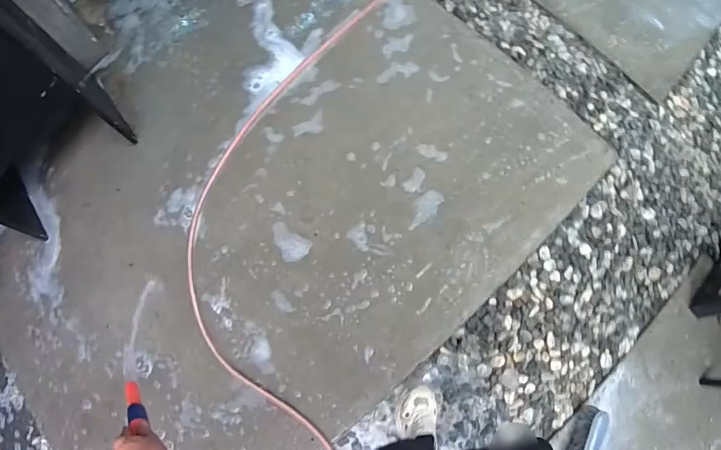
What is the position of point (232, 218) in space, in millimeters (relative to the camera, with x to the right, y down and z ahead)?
(-387, -19, 1437)

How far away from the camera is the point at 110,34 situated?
1.681 meters

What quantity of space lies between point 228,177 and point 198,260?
27.8cm

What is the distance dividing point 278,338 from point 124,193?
719 mm

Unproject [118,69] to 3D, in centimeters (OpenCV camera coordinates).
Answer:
(-92.8, -60.6, 164.6)

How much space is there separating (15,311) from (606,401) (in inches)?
78.44

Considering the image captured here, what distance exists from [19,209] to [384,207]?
4.622 ft

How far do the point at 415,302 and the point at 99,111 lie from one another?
1217 mm

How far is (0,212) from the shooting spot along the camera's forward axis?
5.107ft

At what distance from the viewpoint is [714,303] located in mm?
1197

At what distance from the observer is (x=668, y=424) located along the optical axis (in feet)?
3.652

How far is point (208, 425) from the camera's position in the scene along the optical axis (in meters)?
1.279

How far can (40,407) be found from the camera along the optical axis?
135.7cm

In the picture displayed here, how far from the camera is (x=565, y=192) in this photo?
133.3 centimetres

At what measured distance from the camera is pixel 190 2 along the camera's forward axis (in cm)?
169.8

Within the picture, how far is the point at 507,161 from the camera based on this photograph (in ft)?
4.513

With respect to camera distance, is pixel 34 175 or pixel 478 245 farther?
pixel 34 175

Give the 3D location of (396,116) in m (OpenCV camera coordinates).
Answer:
(0.110, -0.327, 1.450)

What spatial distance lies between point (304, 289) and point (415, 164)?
47.7cm
